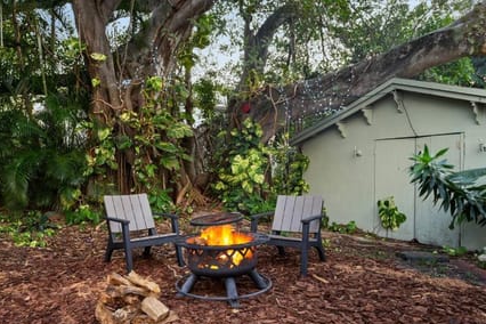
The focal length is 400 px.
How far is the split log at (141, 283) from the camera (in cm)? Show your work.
Opposite edges: (127, 274), (160, 291)
Physical size ≈ 27.4 cm
Apparent size = √((160 - 127)² + (291 - 274)²) = 37 px
Depth = focal length × physical size / apparent size = 400 × 27.4 / 37 = 296.2 cm
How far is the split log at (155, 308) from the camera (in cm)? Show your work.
Opposite edges: (143, 299), (165, 318)
Physical size ≈ 19.7 cm
Apparent size = √((165 - 143)² + (318 - 299)²) = 29 px
Depth = focal length × physical size / apparent size = 400 × 19.7 / 29 = 271.7 cm
